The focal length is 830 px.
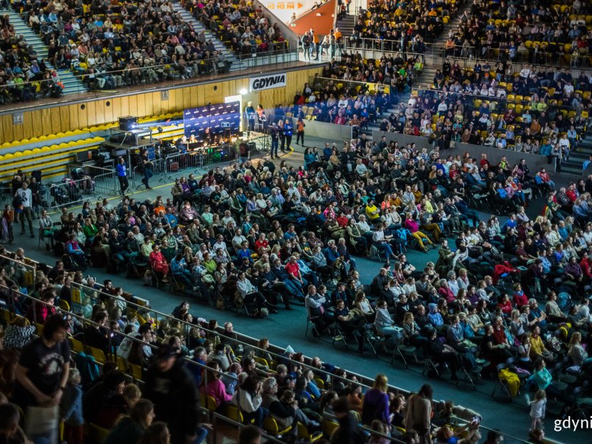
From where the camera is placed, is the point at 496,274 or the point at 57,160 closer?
the point at 496,274

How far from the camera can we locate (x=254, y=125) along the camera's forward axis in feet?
101

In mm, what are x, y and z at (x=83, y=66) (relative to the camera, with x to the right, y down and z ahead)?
(-6723, -4900, 26311)

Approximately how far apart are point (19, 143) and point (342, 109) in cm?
1206

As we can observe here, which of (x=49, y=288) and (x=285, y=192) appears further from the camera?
(x=285, y=192)

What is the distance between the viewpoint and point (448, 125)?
27.6m

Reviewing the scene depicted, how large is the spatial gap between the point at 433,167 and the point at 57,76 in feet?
38.5

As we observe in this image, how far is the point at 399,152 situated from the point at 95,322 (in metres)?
15.6

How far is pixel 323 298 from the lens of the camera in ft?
48.0

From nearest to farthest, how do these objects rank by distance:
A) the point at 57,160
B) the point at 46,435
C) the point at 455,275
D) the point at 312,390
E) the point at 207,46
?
the point at 46,435
the point at 312,390
the point at 455,275
the point at 57,160
the point at 207,46

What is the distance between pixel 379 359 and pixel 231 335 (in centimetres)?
280

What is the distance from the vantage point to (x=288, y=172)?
22.7m

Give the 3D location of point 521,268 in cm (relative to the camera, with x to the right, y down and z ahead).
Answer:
(469, 98, 1720)

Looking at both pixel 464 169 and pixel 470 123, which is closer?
pixel 464 169

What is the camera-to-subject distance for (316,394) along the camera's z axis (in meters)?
10.8

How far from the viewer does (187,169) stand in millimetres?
26658

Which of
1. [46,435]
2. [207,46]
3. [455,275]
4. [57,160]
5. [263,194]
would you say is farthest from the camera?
[207,46]

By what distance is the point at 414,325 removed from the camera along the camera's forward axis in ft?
44.6

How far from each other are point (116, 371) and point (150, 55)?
2235 cm

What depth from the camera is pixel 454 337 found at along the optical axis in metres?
13.2

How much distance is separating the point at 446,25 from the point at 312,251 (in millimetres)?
20434

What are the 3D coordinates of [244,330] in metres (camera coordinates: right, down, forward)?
(-0.93, 1.97, 15.08)

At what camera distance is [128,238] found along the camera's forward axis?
685 inches
